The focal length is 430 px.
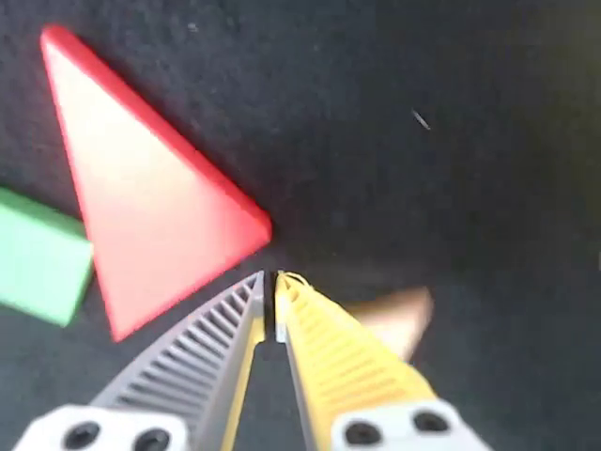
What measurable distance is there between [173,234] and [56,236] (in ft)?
0.112

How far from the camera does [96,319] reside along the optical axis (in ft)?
0.482

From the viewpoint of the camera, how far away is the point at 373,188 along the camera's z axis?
12.4 cm

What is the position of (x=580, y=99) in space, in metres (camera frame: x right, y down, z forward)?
(0.075, -0.031, 0.111)

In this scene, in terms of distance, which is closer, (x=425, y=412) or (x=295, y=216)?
(x=425, y=412)

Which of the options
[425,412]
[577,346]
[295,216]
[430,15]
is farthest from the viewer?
[577,346]

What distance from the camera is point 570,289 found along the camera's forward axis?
0.138m

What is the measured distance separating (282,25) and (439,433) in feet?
0.307

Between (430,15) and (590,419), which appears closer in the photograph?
(430,15)

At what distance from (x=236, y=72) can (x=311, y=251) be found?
2.24 inches

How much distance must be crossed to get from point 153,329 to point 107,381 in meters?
0.033

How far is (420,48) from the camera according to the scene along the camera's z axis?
0.349ft

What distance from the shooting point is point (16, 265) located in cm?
13.1

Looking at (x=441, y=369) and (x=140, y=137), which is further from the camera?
(x=441, y=369)

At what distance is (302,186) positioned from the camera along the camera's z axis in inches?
4.87

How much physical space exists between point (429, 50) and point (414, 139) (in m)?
0.023

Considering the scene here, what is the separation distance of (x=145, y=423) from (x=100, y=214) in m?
0.072

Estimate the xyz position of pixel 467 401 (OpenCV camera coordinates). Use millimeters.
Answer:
(67, 68, 162)

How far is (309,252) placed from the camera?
0.439 feet

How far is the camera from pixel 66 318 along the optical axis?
0.457ft

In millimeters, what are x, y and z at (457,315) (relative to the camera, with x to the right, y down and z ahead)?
(56, 32, 143)

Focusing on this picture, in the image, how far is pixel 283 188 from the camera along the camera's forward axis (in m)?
0.124

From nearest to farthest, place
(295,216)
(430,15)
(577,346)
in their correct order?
(430,15)
(295,216)
(577,346)
